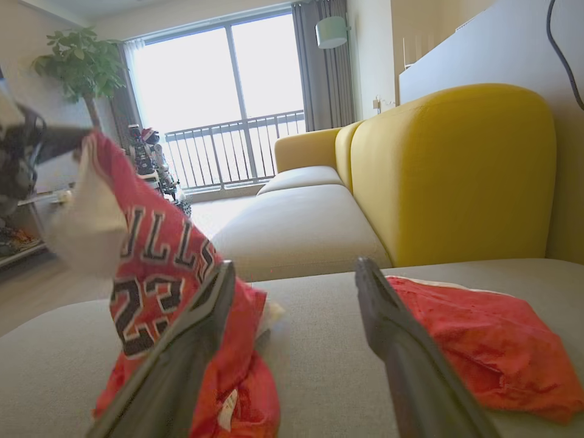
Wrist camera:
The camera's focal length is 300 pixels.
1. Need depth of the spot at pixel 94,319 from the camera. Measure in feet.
around 1.7 feet
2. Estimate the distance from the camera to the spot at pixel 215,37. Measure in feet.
around 12.9 feet
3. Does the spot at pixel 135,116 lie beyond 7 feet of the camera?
yes
